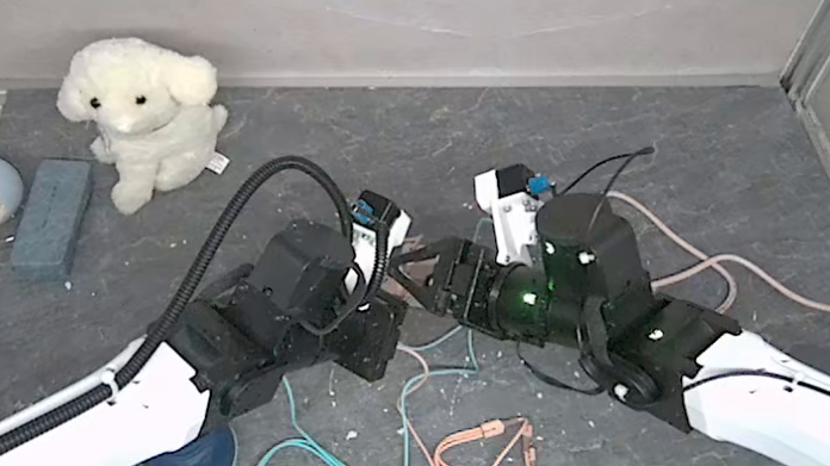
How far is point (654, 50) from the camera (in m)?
1.231
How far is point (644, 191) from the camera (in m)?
1.117
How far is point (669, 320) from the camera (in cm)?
62.5
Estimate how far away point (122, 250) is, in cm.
106.4
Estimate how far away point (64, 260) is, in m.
1.023
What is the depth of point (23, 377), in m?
0.957
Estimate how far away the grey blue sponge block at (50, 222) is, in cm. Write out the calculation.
Actual size ≈ 16.1 cm
Edge pixels: (31, 282), (69, 162)
Size in the image = √((69 - 31)² + (282 - 162)²) = 126 px
Focal length ≈ 870 px
Depth = focal length · actual size / size in the image = 870 · 16.1 / 126 = 111.2 cm
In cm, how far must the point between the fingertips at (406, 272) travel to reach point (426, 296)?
7.9
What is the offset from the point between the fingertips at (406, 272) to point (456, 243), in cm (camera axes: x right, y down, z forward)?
3.5, -3.4, -8.2
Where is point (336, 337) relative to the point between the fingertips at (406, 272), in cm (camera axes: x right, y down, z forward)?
-6.3, 3.8, -11.1
